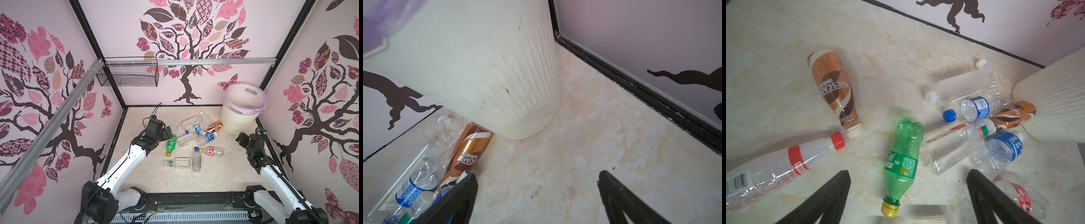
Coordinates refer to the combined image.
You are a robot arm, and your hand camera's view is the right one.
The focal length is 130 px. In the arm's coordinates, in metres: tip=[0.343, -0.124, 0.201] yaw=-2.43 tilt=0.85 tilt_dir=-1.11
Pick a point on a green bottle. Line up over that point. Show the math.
Green bottle: at (903, 155)
Going straight down, the gripper lands at: (883, 165)
Gap right in the image ≈ 0.033 m
Gap up in the image ≈ 0.017 m
Image right, in the arm's axes = (cos(yaw), sin(yaw)) = (cos(-2.43), sin(-2.43)) = (-0.757, -0.653)
Image up, in the arm's axes = (-sin(yaw), cos(yaw)) = (0.653, -0.757)
Move = gap right · image right + gap up · image up = 0.033 · (-0.757, -0.653) + 0.017 · (0.653, -0.757) = (-0.014, -0.034) m
Target = tip + move = (0.343, -0.124) + (-0.014, -0.034) = (0.329, -0.158) m
Length of the move = √((-0.014)² + (-0.034)²) = 0.037 m
Already lined up (within 0.02 m)? 0.037 ≥ 0.02, so no
